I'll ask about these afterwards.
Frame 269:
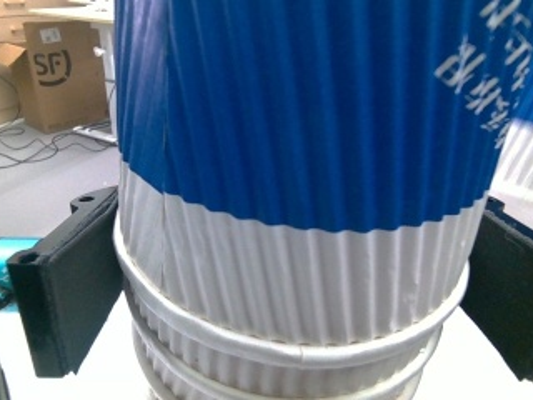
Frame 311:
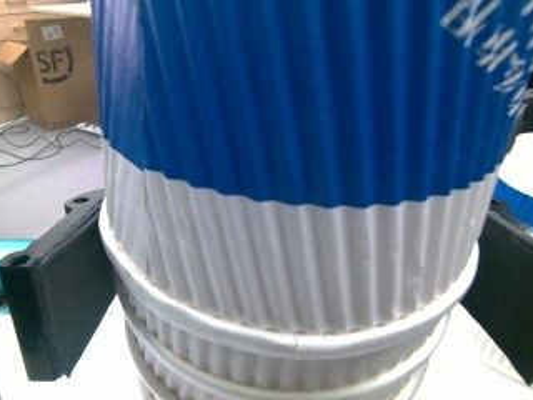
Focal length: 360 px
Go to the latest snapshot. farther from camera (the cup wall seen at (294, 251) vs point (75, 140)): point (75, 140)
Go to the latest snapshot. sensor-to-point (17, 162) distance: 1.88 meters
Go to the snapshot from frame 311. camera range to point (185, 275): 0.05 meters
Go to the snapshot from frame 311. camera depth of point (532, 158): 0.15 meters
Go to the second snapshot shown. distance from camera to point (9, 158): 1.91 meters
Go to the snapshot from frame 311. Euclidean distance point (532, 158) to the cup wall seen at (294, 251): 0.15 meters
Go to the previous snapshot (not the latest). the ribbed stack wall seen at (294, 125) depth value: 0.04 meters
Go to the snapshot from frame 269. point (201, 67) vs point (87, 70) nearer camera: point (201, 67)
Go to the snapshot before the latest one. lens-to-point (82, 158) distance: 1.98 meters
